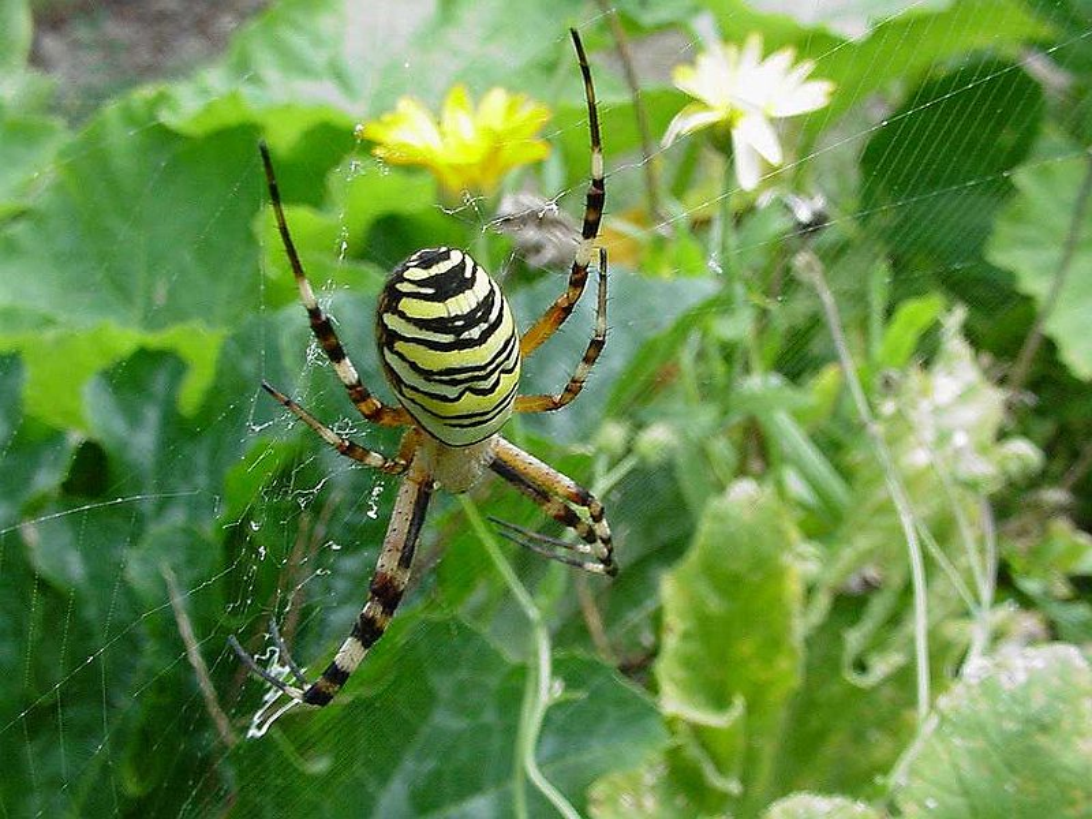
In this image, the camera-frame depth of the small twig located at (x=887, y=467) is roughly 30cm.
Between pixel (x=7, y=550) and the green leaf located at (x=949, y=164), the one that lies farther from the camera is the green leaf located at (x=949, y=164).
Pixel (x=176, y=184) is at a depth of 32cm.
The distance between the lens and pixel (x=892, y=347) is 32cm.
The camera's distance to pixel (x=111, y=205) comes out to 32cm.
